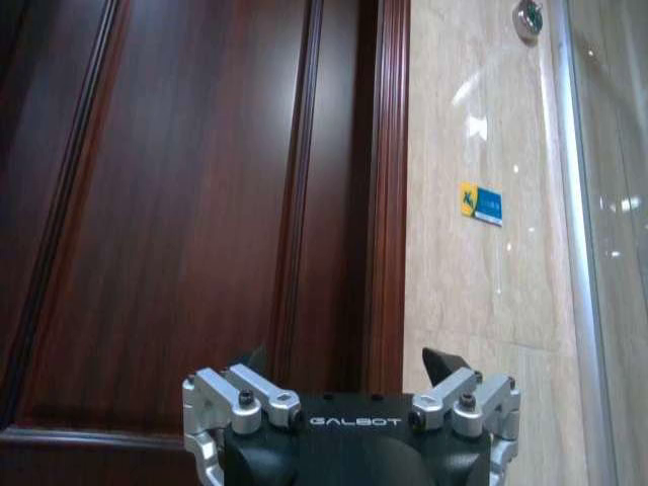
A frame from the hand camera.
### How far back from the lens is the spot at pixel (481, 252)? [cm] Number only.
72.6

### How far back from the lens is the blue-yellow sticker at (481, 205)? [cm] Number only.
75.4

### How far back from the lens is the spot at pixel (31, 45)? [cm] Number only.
60.0

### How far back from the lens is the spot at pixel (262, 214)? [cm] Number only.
68.2

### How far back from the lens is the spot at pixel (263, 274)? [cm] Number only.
65.7

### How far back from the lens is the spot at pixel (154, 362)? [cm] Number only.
56.3

